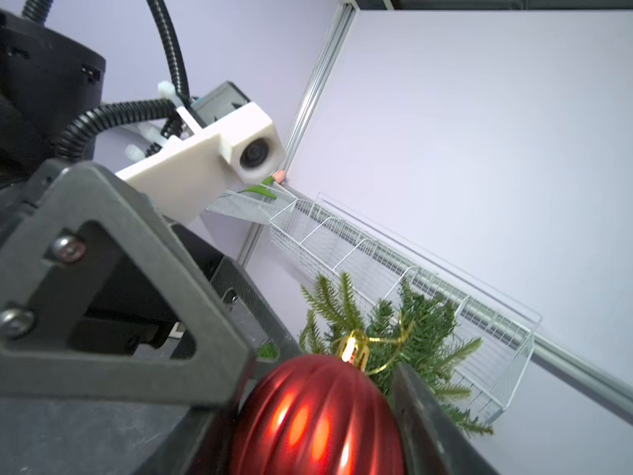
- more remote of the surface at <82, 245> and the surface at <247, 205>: The surface at <247, 205>.
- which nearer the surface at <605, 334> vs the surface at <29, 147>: The surface at <29, 147>.
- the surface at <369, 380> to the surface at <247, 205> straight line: 64.7 centimetres.
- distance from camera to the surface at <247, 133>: 11.1 centimetres.
